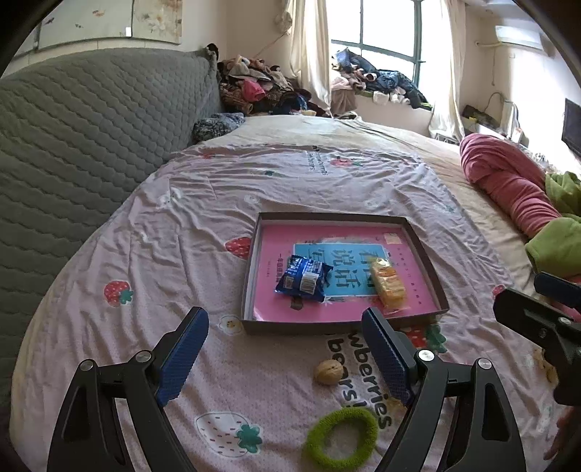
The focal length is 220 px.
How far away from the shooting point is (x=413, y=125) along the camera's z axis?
2195 millimetres

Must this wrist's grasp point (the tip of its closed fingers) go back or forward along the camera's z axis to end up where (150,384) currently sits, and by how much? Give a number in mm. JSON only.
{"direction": "back", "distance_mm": 72}

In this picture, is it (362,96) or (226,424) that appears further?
(362,96)

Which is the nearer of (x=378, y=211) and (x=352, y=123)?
(x=378, y=211)

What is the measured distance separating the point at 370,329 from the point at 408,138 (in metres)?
1.428

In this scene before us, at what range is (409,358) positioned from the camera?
6.9 cm

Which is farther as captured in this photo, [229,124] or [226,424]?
[229,124]

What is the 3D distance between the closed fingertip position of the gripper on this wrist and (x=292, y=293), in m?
0.187

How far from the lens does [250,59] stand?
1.418 m

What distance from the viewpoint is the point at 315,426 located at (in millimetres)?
177

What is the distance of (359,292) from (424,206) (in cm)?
35.1

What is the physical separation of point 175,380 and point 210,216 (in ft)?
1.375

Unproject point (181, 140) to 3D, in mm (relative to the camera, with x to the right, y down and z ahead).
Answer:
(-495, -509, 881)

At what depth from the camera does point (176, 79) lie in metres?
0.769

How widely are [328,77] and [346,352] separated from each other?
2506 mm

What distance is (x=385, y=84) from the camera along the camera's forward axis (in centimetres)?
194.9

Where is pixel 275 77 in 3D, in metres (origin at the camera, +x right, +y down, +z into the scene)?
(-0.095, -1.457, 1.497)

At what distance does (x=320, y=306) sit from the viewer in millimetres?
310

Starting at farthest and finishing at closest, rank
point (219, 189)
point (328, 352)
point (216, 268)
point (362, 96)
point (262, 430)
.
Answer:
point (362, 96) > point (219, 189) > point (216, 268) > point (328, 352) > point (262, 430)

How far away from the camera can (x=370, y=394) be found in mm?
211

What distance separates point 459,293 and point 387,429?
26.9cm

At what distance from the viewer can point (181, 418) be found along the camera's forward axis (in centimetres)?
17.8

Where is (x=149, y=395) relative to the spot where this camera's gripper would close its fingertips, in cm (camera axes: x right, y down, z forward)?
(-4.4, 1.2, -8.0)

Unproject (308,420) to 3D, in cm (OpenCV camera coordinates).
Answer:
(2.3, 18.8, 19.4)

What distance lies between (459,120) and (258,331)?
2.954 meters

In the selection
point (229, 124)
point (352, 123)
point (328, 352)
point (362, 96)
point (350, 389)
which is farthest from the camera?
point (362, 96)

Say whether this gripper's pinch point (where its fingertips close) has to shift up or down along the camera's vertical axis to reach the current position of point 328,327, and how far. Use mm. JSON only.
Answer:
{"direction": "down", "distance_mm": 64}
